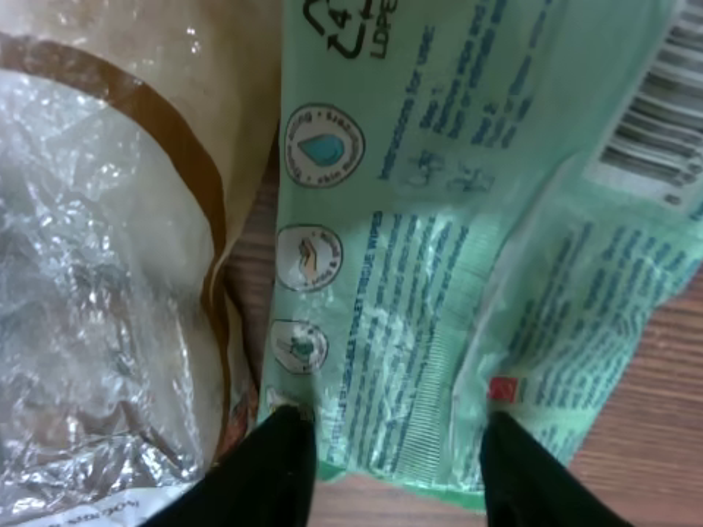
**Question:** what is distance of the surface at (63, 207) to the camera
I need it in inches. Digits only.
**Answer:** 3.4

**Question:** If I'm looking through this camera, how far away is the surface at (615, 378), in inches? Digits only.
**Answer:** 3.5

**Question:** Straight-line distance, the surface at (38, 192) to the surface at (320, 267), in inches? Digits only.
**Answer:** 1.9

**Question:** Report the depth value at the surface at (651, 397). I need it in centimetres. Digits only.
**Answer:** 12.1

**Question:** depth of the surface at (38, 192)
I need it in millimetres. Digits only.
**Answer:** 84

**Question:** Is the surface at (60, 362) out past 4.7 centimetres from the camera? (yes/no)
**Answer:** Yes

